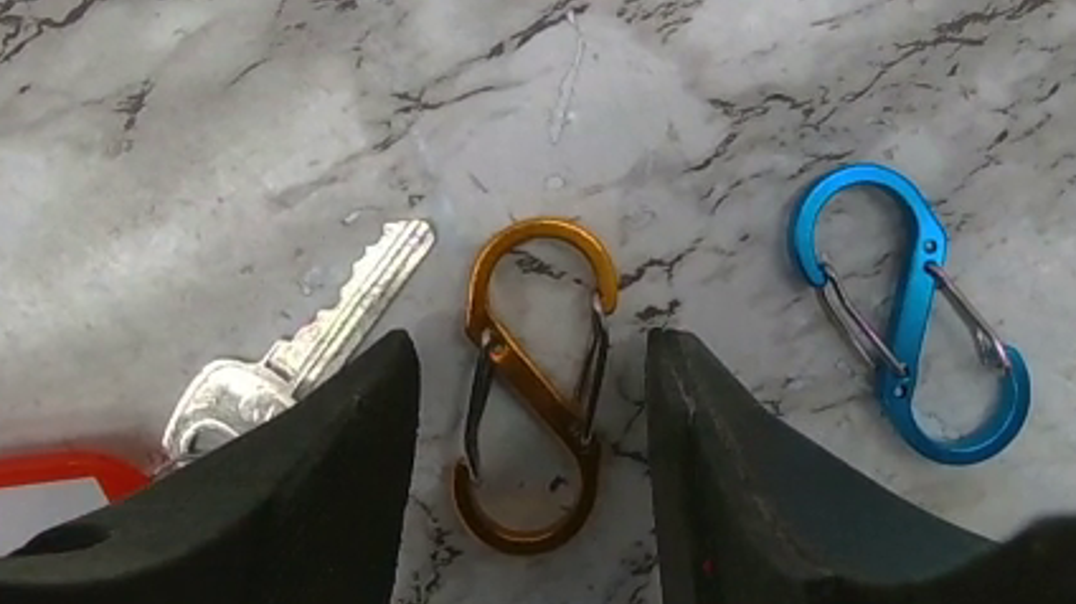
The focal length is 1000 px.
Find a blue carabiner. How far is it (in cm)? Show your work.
Location: (894, 356)
Endpoints: (827, 175), (994, 453)
Span in the image = √((994 − 827)² + (453 − 175)²) = 324 px
True span ≈ 5.1 cm
Depth = focal length × true span / span in the image = 1000 × 5.1 / 324 = 15.7 cm
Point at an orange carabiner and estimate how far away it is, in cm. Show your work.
Location: (567, 417)
Endpoints: (515, 554), (551, 219)
Span in the image = √((551 − 515)² + (554 − 219)²) = 337 px
True span ≈ 5.2 cm
Depth = focal length × true span / span in the image = 1000 × 5.2 / 337 = 15.4 cm
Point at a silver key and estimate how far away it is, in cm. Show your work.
Location: (234, 394)
Endpoints: (164, 452), (432, 242)
Span in the image = √((432 − 164)² + (452 − 242)²) = 340 px
True span ≈ 5.2 cm
Depth = focal length × true span / span in the image = 1000 × 5.2 / 340 = 15.3 cm
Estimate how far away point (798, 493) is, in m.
0.084
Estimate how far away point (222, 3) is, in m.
0.149
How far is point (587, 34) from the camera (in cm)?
15.3
